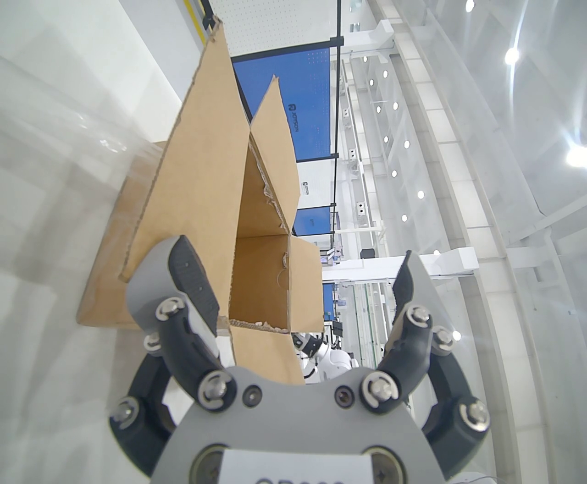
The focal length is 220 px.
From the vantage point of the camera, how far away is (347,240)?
728.5 cm

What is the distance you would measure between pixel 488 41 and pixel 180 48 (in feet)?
22.289

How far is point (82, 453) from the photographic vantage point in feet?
0.606

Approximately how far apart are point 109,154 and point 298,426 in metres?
0.335

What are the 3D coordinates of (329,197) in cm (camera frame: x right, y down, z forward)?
(57.6, -83.9, 416.6)

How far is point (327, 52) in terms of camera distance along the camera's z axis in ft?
6.437

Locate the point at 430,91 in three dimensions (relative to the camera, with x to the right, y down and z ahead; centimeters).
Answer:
(414.4, -477.0, 665.7)

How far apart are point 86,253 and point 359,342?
8.765m

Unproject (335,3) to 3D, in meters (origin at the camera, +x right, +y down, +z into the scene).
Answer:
(0.278, -1.898, 1.612)

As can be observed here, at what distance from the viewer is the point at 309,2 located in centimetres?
161.4

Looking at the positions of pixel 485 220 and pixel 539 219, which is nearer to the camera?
pixel 539 219

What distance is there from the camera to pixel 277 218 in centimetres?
47.9

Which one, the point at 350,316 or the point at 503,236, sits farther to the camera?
the point at 350,316

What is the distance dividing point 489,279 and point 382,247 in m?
2.966

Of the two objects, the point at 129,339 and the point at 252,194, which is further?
the point at 252,194

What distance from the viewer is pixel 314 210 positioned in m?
4.581

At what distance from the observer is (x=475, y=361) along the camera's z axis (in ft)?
17.089

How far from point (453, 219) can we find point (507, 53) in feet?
13.015

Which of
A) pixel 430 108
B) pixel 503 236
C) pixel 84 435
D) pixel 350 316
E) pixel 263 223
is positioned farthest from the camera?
pixel 350 316

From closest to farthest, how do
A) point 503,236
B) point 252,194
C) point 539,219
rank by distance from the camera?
point 252,194
point 539,219
point 503,236

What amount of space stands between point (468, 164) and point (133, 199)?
7884 mm

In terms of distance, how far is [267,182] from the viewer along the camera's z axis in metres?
0.372

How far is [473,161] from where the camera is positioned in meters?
5.891
